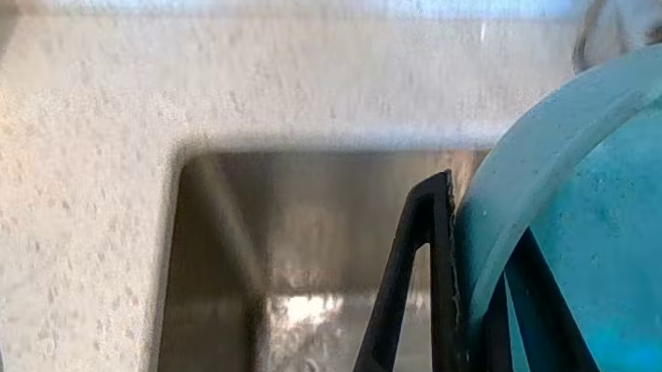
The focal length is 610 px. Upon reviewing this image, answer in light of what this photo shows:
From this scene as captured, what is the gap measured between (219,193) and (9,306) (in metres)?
0.11

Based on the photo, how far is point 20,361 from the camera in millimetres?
255

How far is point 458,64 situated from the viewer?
34.2 centimetres

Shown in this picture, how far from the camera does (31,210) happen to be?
290mm

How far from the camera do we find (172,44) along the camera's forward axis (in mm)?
344

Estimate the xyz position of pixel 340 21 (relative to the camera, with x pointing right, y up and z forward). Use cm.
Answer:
(0.7, 9.5, 35.6)

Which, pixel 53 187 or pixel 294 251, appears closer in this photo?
pixel 53 187

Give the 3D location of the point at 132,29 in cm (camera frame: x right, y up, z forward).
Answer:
(-10.7, 8.5, 35.0)

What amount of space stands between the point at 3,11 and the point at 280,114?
0.17 metres

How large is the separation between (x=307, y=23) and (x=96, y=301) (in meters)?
0.19

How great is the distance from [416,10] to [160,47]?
148 millimetres

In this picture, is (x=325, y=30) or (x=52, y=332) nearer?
(x=52, y=332)

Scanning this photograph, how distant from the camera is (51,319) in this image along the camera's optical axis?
26.4cm

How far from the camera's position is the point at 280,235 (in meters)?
0.39

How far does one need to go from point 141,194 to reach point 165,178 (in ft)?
0.04

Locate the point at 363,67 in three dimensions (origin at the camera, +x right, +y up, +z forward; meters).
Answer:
(0.019, 0.065, 0.339)

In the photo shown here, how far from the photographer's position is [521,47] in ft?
1.15

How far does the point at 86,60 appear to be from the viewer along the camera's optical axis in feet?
1.10

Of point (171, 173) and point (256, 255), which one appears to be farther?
point (256, 255)

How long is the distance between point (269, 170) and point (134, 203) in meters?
0.07

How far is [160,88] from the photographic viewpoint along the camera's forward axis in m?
0.33
